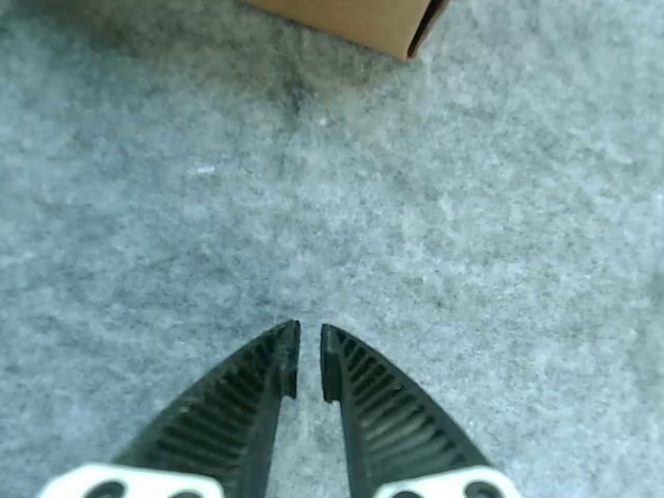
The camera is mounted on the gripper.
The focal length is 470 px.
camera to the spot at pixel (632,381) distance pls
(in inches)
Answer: About 5.6 in from the camera.
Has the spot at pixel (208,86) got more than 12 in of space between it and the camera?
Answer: no
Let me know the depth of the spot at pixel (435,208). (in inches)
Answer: About 5.5 in.
